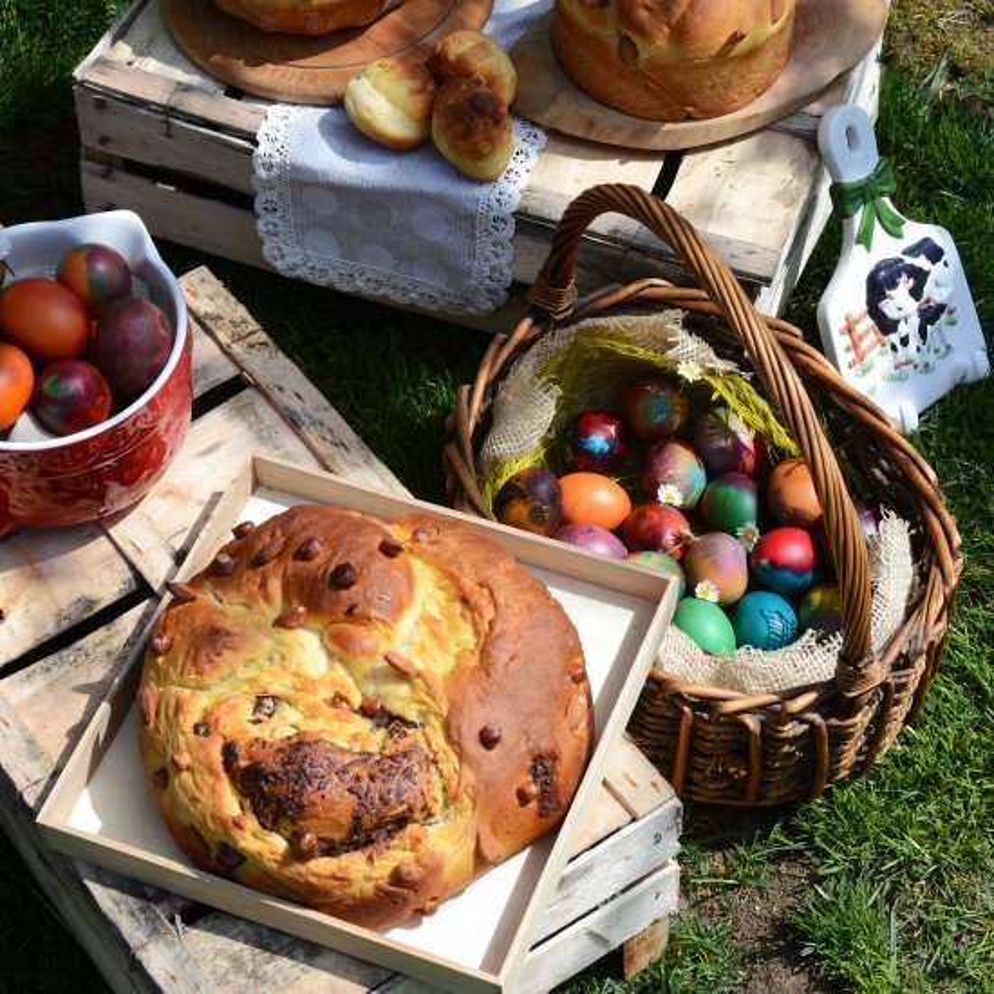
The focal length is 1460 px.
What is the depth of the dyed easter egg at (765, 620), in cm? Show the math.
Endpoints: (731, 620), (798, 620)
Actual span ≈ 12.8 cm
Span in the image = 798 − 731 = 67 px
Depth = focal length × actual span ÷ span in the image = 1460 × 12.8 ÷ 67 = 278.9 cm
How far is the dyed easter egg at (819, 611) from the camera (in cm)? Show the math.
Endpoints: (820, 583), (820, 633)
Actual span ≈ 9.6 cm
Span in the image = 633 − 583 = 50 px
Depth = focal length × actual span ÷ span in the image = 1460 × 9.6 ÷ 50 = 280.3 cm
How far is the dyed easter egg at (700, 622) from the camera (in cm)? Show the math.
Endpoints: (679, 600), (735, 649)
Actual span ≈ 13.9 cm
Span in the image = √((735 − 679)² + (649 − 600)²) = 74 px
Depth = focal length × actual span ÷ span in the image = 1460 × 13.9 ÷ 74 = 274.2 cm
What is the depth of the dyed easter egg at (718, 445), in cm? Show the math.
Endpoints: (718, 406), (718, 476)
Actual span ≈ 14.5 cm
Span in the image = 476 − 406 = 70 px
Depth = focal length × actual span ÷ span in the image = 1460 × 14.5 ÷ 70 = 302.4 cm
